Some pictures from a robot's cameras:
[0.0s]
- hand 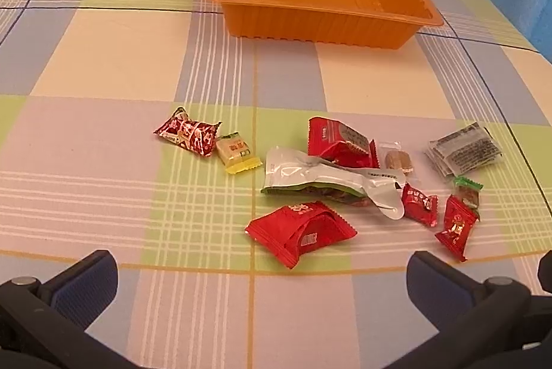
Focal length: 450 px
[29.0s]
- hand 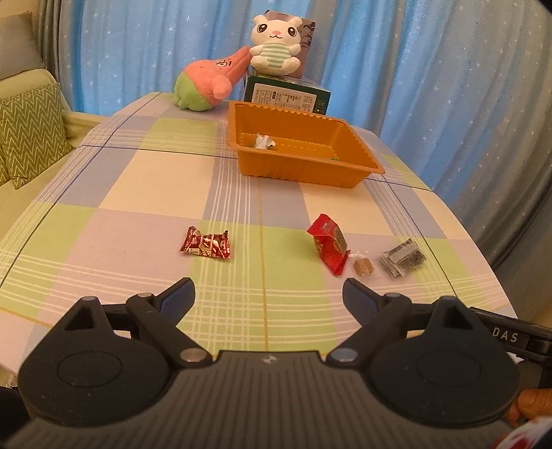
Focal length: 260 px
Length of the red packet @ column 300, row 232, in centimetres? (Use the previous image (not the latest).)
Probably 5.7cm.

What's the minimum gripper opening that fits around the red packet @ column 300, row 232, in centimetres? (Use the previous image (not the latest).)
That'd be about 3.8cm.

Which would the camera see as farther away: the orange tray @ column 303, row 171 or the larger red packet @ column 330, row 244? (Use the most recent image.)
The orange tray sits farther back.

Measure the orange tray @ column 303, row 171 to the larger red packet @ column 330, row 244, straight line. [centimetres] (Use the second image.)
About 16.5cm apart.

